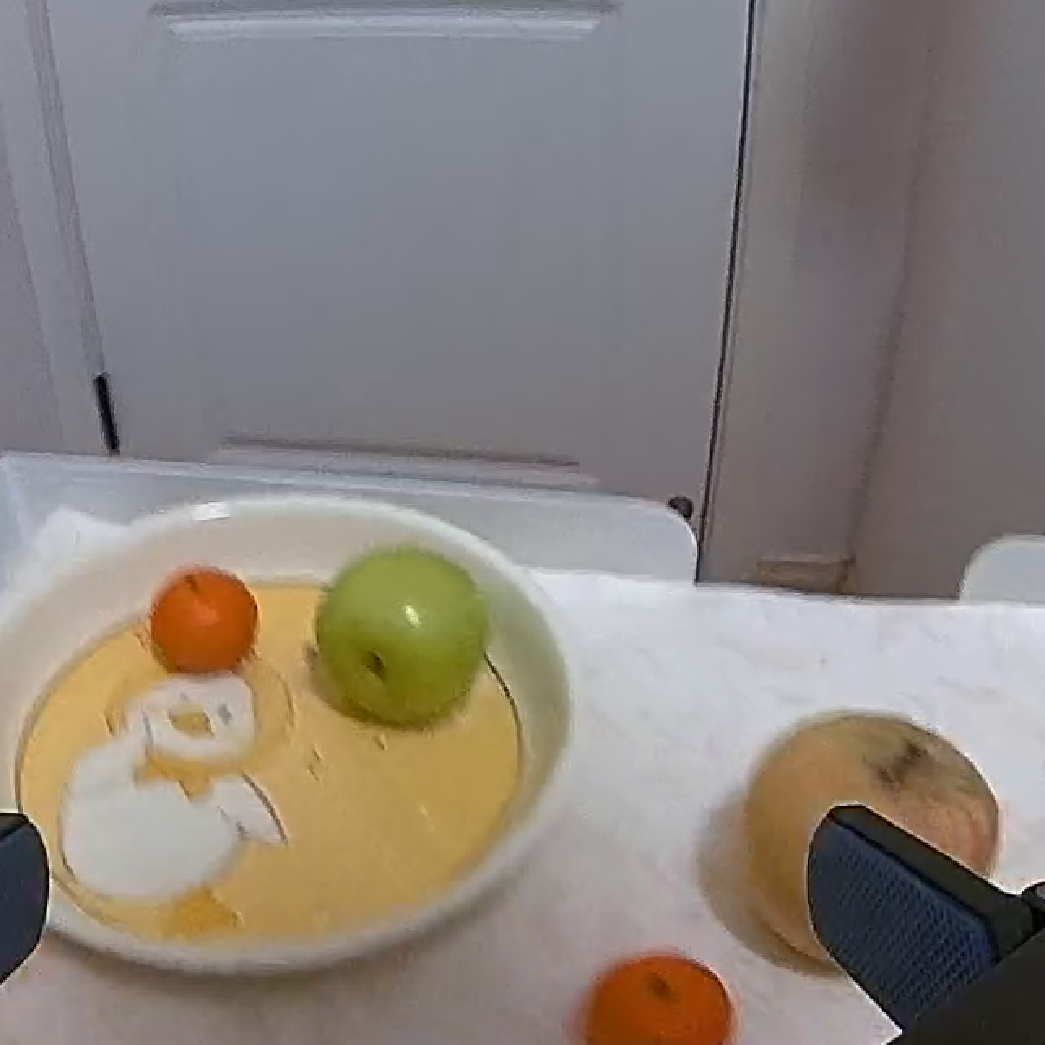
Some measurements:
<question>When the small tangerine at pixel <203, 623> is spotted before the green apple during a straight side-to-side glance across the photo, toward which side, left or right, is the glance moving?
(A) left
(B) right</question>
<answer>B</answer>
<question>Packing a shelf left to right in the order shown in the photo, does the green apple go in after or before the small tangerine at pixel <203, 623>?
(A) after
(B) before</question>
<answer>A</answer>
